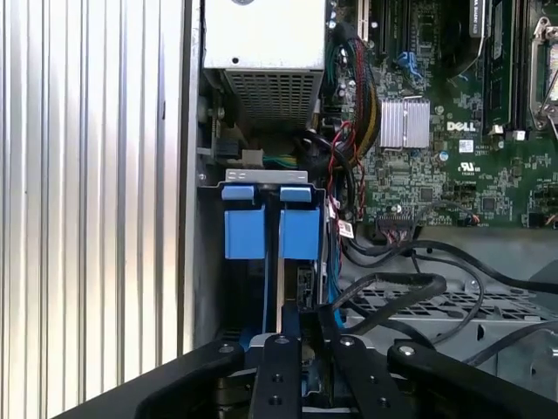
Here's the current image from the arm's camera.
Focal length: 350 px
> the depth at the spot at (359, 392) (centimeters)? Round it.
approximately 8 cm
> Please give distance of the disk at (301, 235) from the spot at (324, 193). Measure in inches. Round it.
approximately 1 in
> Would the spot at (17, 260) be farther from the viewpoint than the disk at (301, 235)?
yep
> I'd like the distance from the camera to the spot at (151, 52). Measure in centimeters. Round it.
approximately 34 cm
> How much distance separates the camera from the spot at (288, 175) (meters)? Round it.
approximately 0.19 m
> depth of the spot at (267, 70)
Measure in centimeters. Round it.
approximately 18 cm
